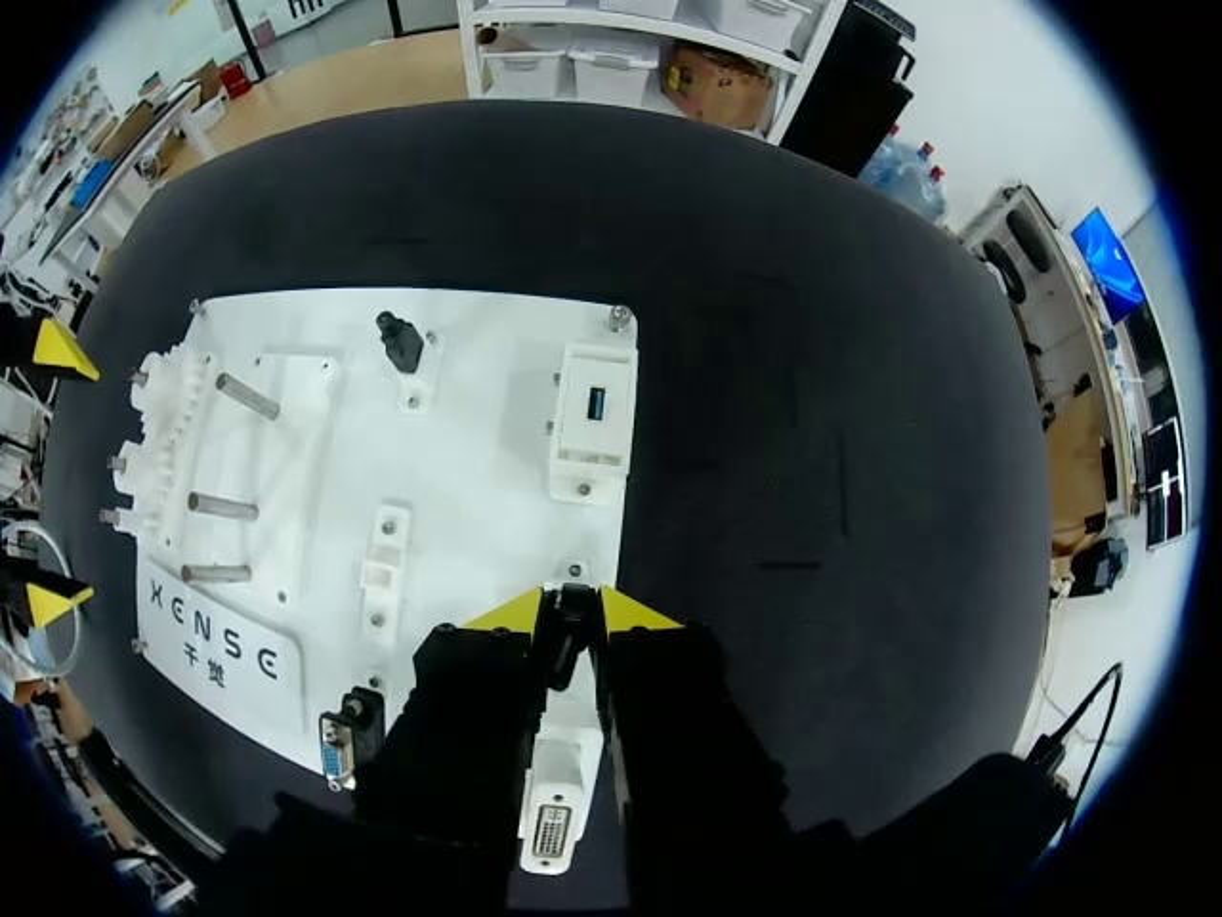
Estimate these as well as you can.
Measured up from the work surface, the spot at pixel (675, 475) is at 0.0cm.
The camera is 16.8cm above the work surface.
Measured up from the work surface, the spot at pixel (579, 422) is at 2.8cm.
